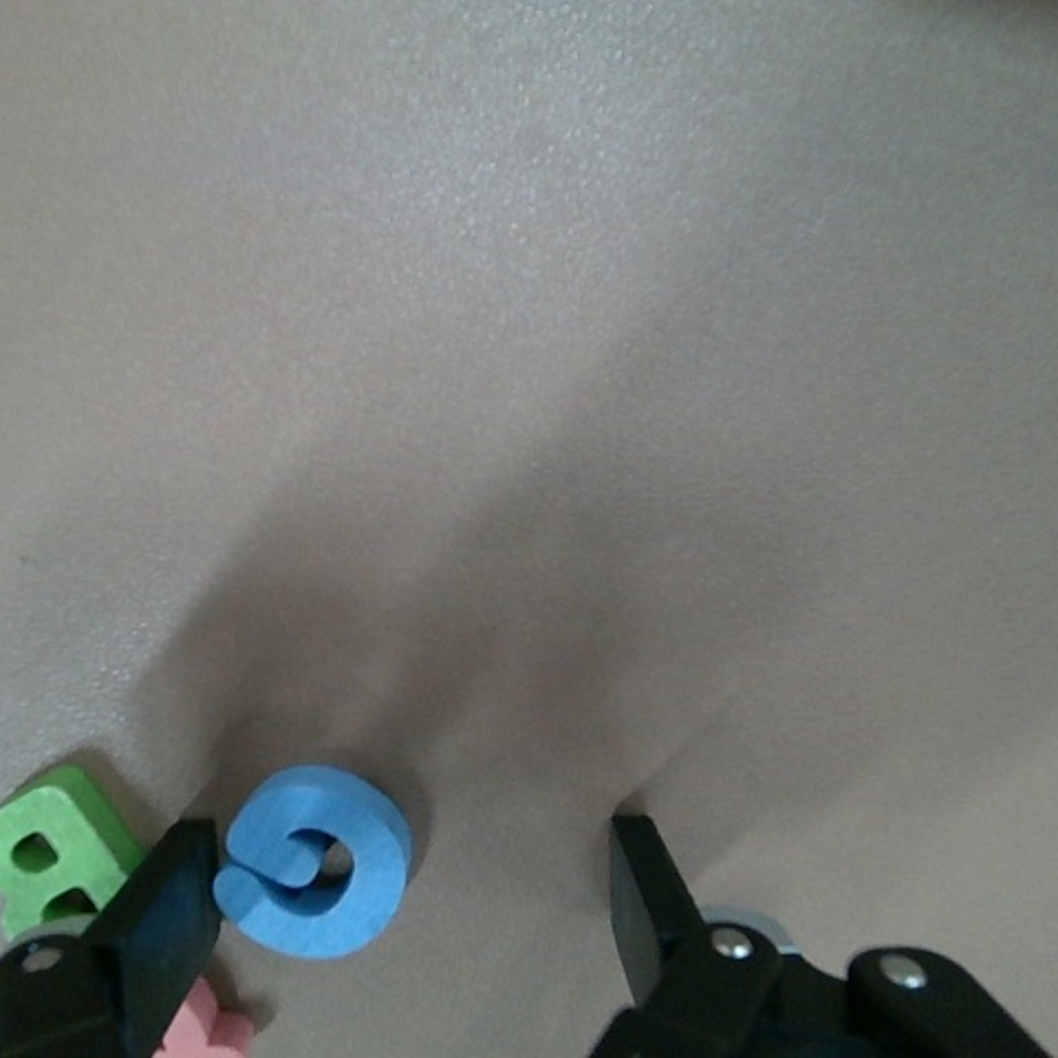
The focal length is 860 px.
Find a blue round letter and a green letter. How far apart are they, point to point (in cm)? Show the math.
Blue round letter: pixel (316, 862), depth ≈ 14.2 cm
Green letter: pixel (45, 849), depth ≈ 14.5 cm
Gap in the image plane ≈ 4.7 cm
Depth gap = 14.5 - 14.2 = 0.3 cm
Total distance = sqrt(gap in the image plane^2 + depth gap^2) = sqrt(4.7^2 + 0.3^2) = 4.7 cm
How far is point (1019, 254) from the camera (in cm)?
13.1
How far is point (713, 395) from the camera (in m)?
0.14
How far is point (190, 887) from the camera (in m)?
0.14
